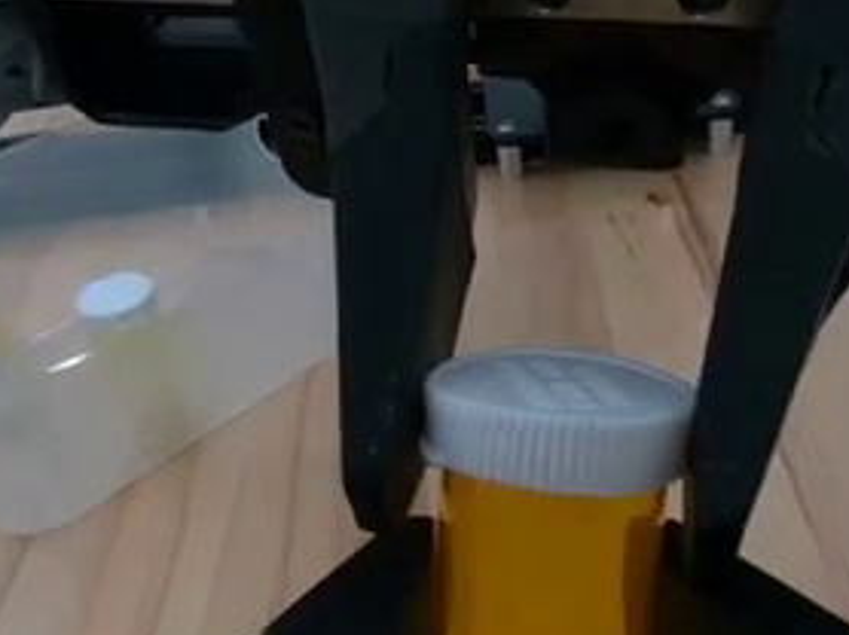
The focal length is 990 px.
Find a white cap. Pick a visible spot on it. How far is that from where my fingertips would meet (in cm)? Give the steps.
Where the fingertips would meet: pixel (550, 576), depth ≈ 11.0 cm
White cap: pixel (551, 419), depth ≈ 8.8 cm
Ahead = object depth - fingertip depth = 8.8 - 11.0 = -2.2 cm
Right of the fingertips ≈ -0.2 cm
Down from the fingertips ≈ -1.8 cm
Straight-line distance = √(ahead² + right² + down²) = √((-2.2)² + (-0.2)² + (-1.8)²) = 2.8 cm
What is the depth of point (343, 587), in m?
0.087
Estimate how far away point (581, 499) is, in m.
0.090
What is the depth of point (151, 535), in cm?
33.2
